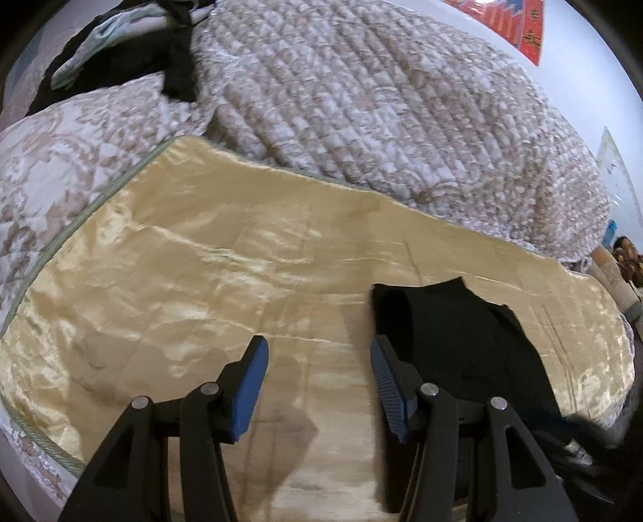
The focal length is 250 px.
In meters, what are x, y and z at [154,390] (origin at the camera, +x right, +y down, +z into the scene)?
(-0.103, 0.073, 0.120)

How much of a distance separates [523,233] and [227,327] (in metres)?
0.76

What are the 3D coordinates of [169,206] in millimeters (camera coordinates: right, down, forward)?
(-176, -82, 248)

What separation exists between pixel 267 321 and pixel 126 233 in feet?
0.58

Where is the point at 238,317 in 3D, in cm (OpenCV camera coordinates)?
(-6.4, 3.4, 18.9)

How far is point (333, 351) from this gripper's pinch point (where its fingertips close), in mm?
65

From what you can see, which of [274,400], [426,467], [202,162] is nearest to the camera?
[426,467]

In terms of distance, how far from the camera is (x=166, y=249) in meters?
0.21

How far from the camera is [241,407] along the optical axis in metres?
0.07

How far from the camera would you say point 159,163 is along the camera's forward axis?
0.27 metres

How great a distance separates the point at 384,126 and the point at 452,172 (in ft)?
0.55

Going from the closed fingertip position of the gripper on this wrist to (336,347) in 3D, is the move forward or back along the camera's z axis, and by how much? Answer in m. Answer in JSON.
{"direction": "forward", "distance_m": 0.062}

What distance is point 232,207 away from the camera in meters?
0.29

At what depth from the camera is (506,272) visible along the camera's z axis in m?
0.36

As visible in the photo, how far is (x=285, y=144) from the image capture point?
40.7 centimetres

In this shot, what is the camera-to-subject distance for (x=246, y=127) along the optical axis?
0.39m

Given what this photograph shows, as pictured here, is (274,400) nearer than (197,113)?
Yes

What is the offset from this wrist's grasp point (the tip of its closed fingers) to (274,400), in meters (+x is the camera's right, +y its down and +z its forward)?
(-0.028, 0.047, 0.015)

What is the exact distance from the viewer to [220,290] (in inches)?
7.95

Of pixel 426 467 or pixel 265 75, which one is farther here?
pixel 265 75

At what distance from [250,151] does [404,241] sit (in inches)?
12.72

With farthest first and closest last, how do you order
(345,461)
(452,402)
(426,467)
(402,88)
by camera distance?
(402,88)
(345,461)
(452,402)
(426,467)

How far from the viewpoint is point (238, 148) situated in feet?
1.34

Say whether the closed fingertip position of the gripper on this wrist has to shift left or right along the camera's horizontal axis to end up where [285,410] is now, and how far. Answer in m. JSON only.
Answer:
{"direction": "left", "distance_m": 0.021}

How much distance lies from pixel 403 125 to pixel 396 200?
0.16 metres

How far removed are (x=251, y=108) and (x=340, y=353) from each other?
1.411ft

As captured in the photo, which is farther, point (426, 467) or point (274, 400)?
point (274, 400)
